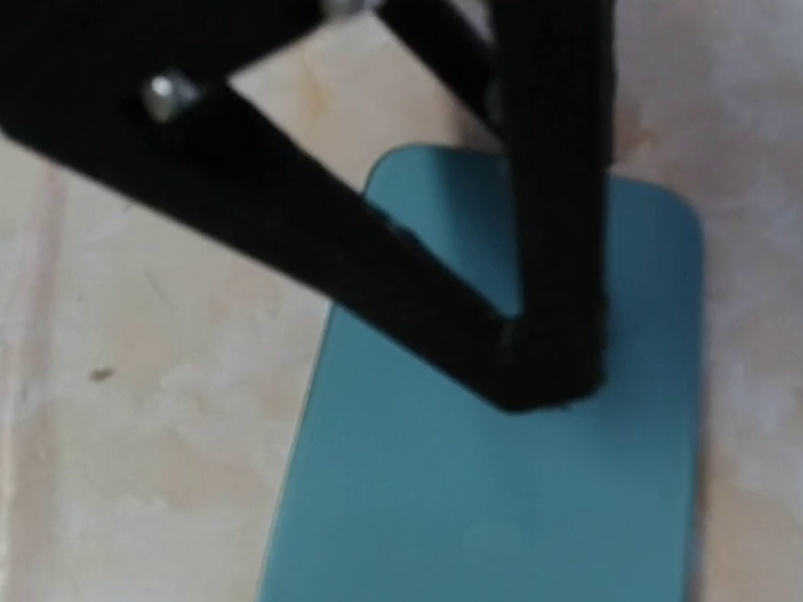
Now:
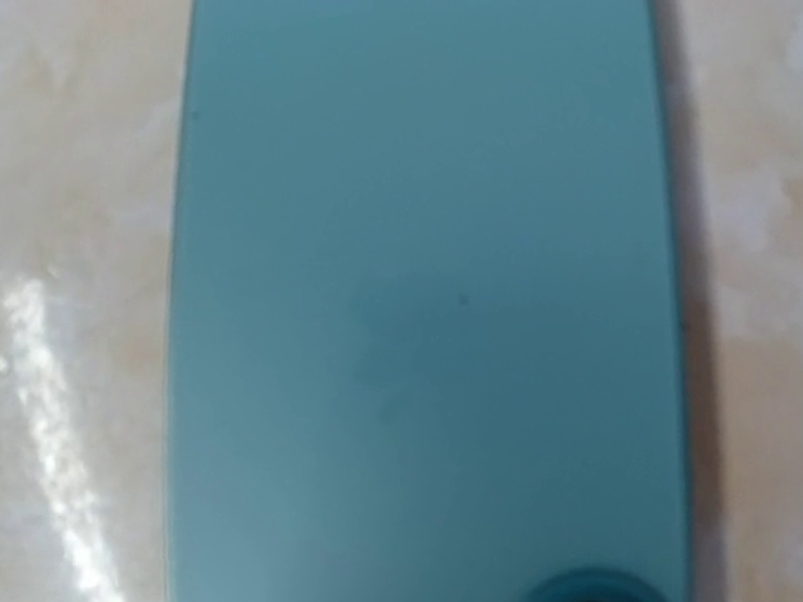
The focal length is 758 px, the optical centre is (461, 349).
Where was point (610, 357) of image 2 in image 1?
[663, 484]
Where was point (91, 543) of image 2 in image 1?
[206, 554]
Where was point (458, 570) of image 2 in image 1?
out of view
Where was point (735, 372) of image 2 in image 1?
[745, 513]
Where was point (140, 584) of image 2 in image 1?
[245, 597]
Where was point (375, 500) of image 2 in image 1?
[474, 558]
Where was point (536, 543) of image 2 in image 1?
out of view
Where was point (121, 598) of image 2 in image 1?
out of view
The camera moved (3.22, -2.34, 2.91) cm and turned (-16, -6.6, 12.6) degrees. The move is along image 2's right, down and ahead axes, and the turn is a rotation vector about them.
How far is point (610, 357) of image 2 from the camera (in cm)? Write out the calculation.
Same point in image 1: (663, 484)
Lens distortion: small
Without the rotation = (663, 484) rotated by (16, 6.6, -12.6) degrees = (761, 214)
Parallax in x = 761 − 610 = 151 px
Pixels from centre = 761 − 461 = 300 px
Depth = (focal length × move right − pixels from centre × move ahead) ÷ parallax = (758 × 3.22 − 300 × 2.91) ÷ 151 = (2440.76 − 873) ÷ 151 = 1567.76 ÷ 151 = 10.4 cm
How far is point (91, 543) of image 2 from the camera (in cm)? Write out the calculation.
Same point in image 1: (206, 554)
Lens distortion: too large to triangulate
Depth by eye ≈ 10.8 cm
